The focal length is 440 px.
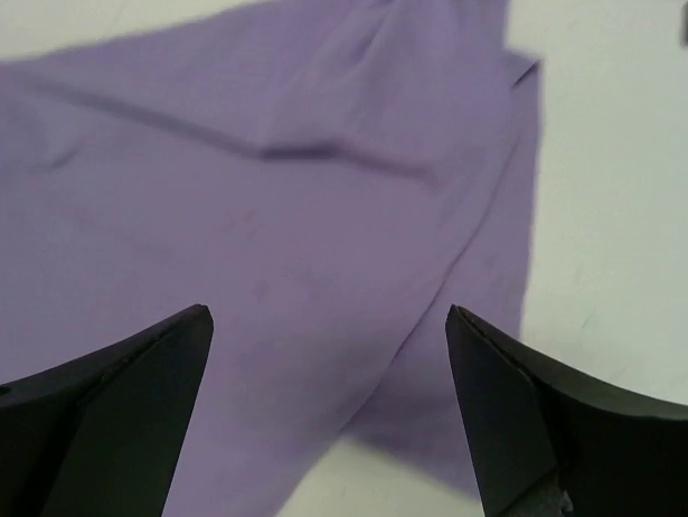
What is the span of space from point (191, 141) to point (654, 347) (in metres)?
0.364

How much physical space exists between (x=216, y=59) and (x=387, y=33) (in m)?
0.132

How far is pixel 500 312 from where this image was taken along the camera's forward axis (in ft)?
1.001

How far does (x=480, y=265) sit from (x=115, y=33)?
1.101ft

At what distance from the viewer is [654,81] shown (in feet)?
1.007

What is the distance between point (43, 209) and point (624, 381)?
1.475ft

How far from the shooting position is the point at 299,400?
0.314 meters

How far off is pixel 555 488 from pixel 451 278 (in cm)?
24.2

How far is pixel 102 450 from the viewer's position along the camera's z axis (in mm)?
83

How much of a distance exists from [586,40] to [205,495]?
1.410ft

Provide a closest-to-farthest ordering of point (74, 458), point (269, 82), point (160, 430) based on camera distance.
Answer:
point (74, 458) < point (160, 430) < point (269, 82)

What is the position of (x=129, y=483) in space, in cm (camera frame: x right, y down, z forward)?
(-4.6, 4.9, 9.3)

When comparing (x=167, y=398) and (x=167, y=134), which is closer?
(x=167, y=398)

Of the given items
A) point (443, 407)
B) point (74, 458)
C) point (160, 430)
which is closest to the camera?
point (74, 458)

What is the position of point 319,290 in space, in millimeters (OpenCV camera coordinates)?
(-18, 23, 318)

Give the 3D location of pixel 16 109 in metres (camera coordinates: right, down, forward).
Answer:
(-0.263, -0.120, 0.353)

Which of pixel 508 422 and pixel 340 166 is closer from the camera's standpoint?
pixel 508 422

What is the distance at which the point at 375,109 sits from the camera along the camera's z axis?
32.4 cm

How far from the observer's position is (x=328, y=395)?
1.023 feet

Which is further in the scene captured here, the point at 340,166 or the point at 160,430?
the point at 340,166

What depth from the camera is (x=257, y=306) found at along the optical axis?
0.321 meters

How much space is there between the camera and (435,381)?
30.6 cm

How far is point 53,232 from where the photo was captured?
13.46 inches
